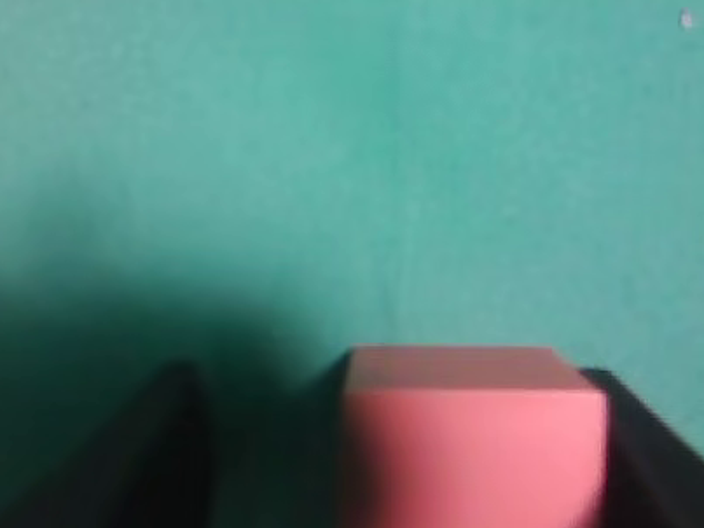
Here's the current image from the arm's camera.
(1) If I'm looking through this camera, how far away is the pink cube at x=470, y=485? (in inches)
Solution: ~3.8 in
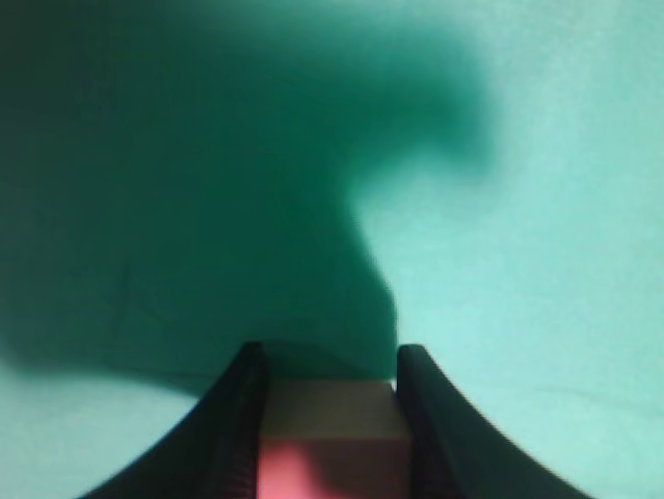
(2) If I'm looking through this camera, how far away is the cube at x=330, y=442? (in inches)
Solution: ~3.9 in
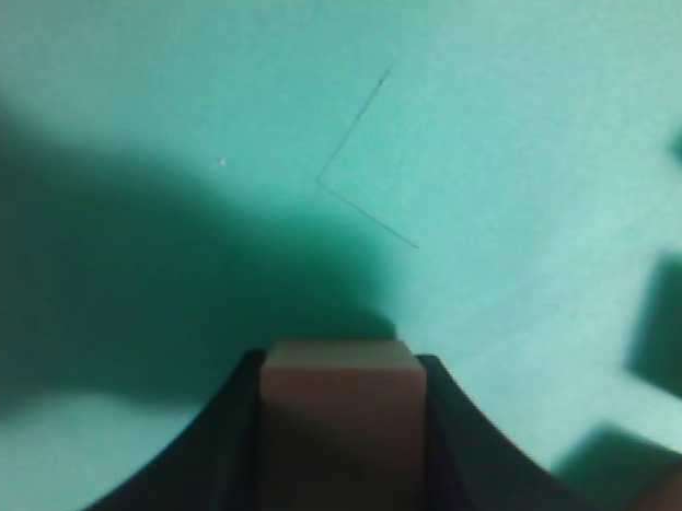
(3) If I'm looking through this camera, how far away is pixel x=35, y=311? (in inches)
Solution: ~5.2 in
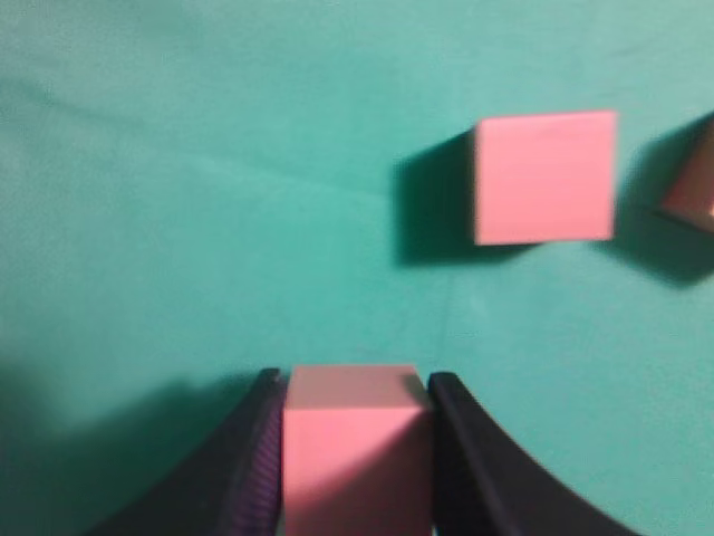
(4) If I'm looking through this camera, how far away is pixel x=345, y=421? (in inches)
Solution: ~4.2 in
